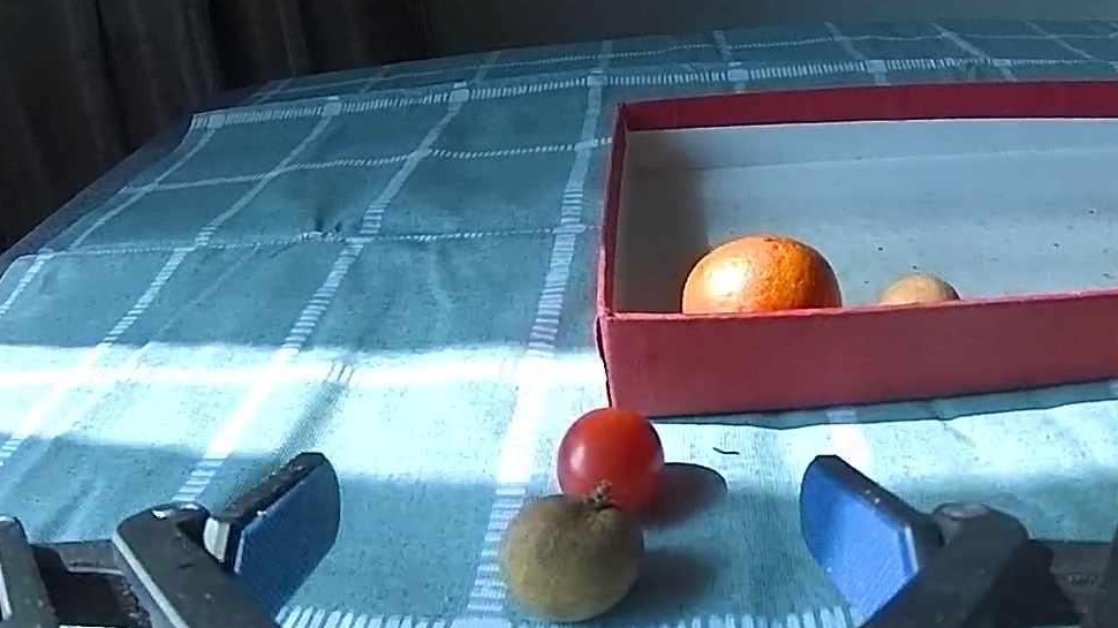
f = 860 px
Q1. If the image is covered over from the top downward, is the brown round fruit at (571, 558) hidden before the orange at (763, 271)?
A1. no

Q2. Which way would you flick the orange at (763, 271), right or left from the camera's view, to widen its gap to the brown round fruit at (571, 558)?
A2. right

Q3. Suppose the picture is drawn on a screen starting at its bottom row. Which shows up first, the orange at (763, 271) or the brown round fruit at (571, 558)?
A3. the brown round fruit

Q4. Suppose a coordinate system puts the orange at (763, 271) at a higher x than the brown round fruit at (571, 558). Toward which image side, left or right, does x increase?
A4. right

